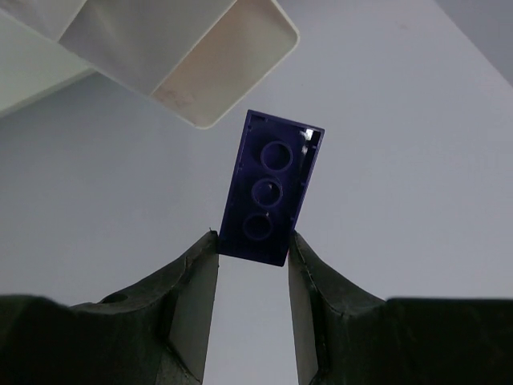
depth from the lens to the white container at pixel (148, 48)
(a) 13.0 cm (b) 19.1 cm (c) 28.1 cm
(b)
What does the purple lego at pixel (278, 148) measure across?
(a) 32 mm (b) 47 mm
(a)
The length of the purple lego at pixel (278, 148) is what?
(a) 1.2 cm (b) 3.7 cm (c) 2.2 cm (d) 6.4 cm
(d)
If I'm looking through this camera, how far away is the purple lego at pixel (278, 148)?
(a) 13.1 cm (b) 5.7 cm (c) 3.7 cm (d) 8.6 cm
(a)
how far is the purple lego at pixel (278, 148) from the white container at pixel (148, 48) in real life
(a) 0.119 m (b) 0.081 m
(a)
